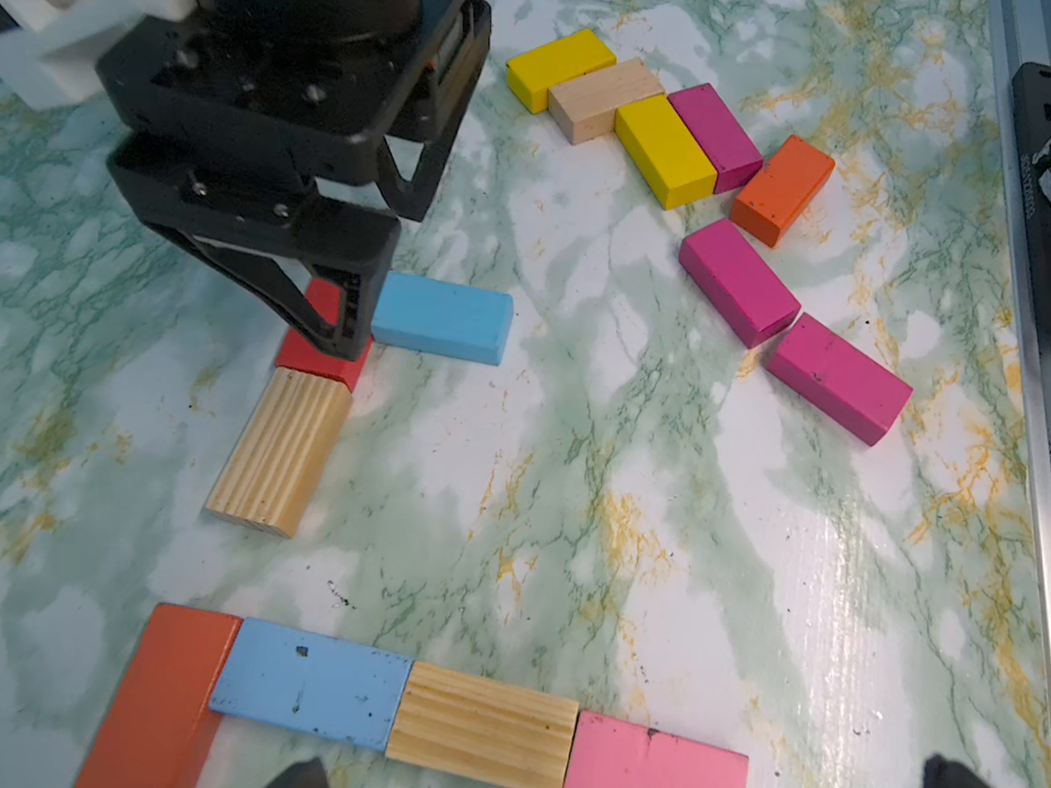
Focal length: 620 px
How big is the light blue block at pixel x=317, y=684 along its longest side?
roughly 2.4 in
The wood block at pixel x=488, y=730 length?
roughly 2.3 in
